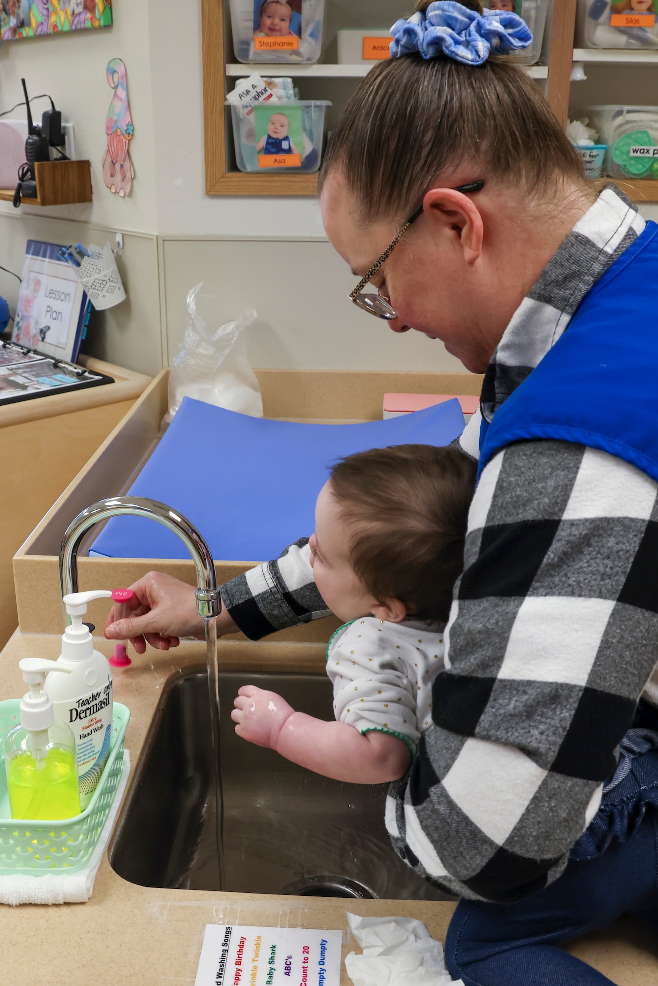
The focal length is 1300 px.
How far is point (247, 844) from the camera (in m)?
1.409
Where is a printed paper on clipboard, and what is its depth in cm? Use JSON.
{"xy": [49, 303], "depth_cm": 222.9}
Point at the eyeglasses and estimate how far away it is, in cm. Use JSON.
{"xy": [378, 299], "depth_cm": 122.7}
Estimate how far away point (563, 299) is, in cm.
108.5
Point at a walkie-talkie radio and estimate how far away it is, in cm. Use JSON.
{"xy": [37, 147], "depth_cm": 206.2}
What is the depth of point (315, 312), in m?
2.052
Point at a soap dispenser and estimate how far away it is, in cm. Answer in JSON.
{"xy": [85, 693], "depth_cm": 116.7}
